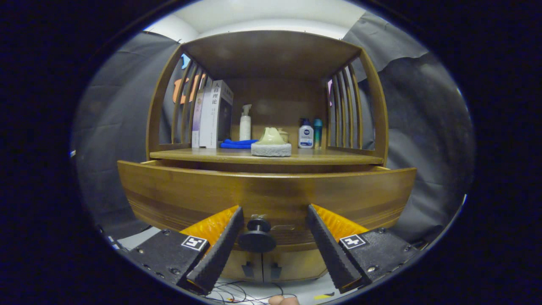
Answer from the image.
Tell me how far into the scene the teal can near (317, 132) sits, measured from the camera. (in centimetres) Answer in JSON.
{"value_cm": 54.9}
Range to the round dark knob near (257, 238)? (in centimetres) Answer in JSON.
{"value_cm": 10.0}
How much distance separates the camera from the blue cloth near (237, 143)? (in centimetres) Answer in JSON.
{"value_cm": 41.2}
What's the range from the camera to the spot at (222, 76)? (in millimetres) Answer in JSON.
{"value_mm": 481}
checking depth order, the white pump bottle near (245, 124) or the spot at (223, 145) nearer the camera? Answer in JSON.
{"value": "spot at (223, 145)"}
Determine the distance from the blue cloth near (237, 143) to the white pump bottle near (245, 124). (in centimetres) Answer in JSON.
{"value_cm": 12.8}
